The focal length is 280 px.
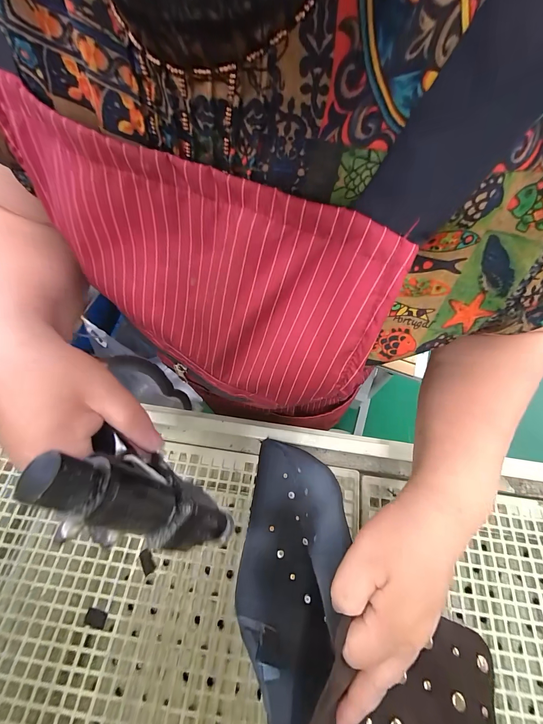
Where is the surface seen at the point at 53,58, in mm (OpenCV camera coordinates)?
(-102, -142, 133)

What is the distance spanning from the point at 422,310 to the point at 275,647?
1.087 ft

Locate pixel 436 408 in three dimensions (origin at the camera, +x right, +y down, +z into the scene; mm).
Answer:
(135, 38, 229)

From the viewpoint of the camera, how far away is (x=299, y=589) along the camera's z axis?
291 millimetres

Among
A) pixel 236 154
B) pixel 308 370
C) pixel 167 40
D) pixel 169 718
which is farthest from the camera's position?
pixel 169 718

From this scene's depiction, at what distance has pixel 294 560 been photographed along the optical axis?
0.301 metres

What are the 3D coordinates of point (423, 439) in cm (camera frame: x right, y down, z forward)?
(12.5, 6.4, 23.1)

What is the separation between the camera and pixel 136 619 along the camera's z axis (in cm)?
36.4

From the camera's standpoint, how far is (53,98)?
0.139 m

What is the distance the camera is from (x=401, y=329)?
0.535 ft

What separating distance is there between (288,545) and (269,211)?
322mm

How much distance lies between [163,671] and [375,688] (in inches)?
11.78

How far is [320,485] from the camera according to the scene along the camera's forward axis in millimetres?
287

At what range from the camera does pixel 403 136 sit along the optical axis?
0.113 meters

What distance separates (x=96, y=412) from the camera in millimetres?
178

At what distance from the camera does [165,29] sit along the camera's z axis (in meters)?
0.099

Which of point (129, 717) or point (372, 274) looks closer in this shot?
point (372, 274)

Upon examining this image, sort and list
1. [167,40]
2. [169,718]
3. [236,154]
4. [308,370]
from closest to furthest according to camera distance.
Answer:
[167,40]
[236,154]
[308,370]
[169,718]

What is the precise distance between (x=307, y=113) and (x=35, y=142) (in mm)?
160

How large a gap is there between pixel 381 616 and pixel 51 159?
13.47 inches

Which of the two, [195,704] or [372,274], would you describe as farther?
[195,704]

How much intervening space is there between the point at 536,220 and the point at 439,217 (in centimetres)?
4.2

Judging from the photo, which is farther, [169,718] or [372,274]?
[169,718]
